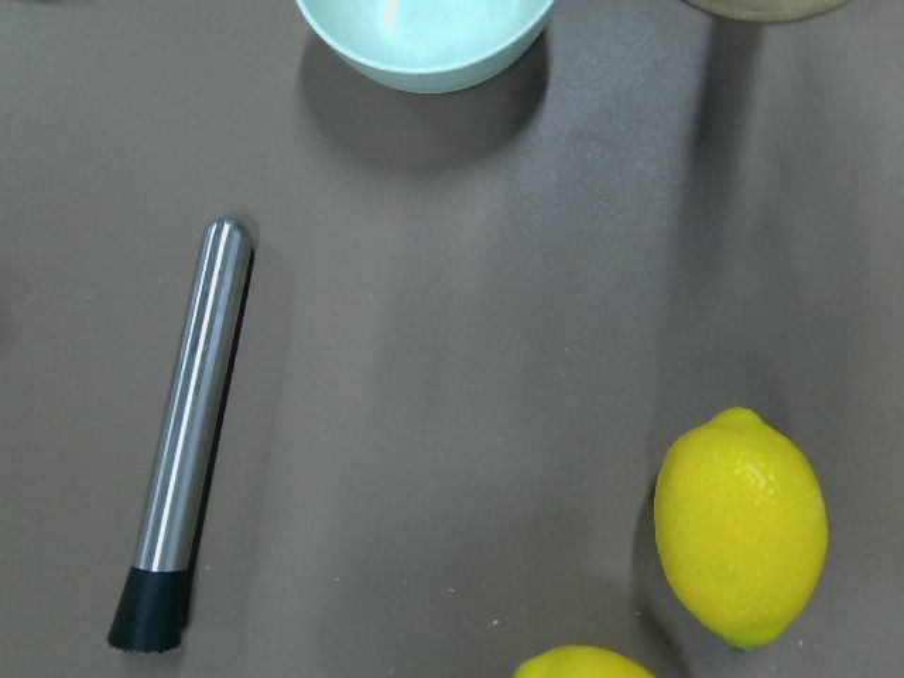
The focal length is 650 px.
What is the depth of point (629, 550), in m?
0.301
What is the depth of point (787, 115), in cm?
32.7
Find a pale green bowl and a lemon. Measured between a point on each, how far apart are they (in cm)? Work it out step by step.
Pale green bowl: pixel (415, 45), depth ≈ 35.0 cm
Lemon: pixel (739, 509), depth ≈ 24.2 cm
Offset across the image ≈ 25.4 cm
Depth offset = 35.0 - 24.2 = 10.8 cm
Distance = √(offset across the image² + depth offset²) = √(25.4² + 10.8²) = 27.6 cm
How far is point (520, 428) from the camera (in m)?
0.315
